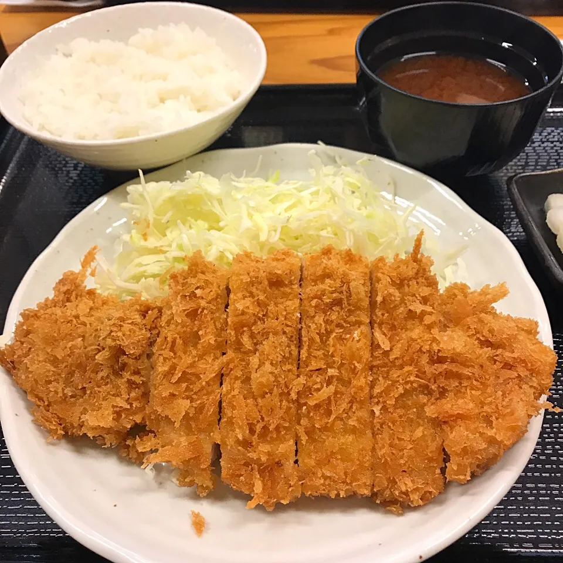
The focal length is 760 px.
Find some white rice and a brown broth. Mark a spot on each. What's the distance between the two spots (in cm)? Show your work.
White rice: at (130, 85), depth ~ 39.8 cm
Brown broth: at (453, 78), depth ~ 38.9 cm
Offset in the image plane ~ 16.7 cm
Depth offset = 39.8 - 38.9 = 0.9 cm
Distance = sqrt(offset in the image plane**2 + depth offset**2) = sqrt(16.7**2 + 0.9**2) = 16.7 cm
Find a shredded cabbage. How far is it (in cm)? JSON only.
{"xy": [257, 224], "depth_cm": 35.5}
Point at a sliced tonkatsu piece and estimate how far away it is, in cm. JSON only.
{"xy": [404, 381], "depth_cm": 29.2}
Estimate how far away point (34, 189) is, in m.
0.398
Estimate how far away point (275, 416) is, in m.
0.289
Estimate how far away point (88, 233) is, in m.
0.360
